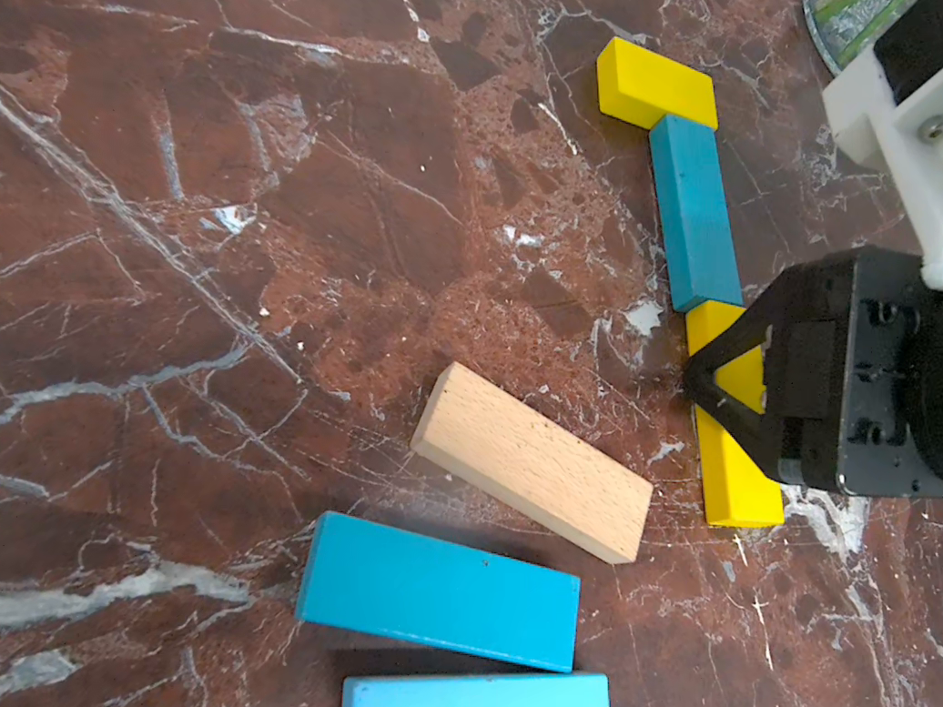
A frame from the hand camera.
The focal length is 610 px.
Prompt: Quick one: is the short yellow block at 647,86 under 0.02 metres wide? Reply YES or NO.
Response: NO

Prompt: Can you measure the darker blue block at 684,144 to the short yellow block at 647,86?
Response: ~0.031 metres

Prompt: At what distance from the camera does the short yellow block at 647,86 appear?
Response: ~0.289 metres

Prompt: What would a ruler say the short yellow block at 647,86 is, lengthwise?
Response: ~0.064 metres

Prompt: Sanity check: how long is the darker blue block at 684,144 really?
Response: ~0.087 metres

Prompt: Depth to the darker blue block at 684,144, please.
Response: ~0.290 metres

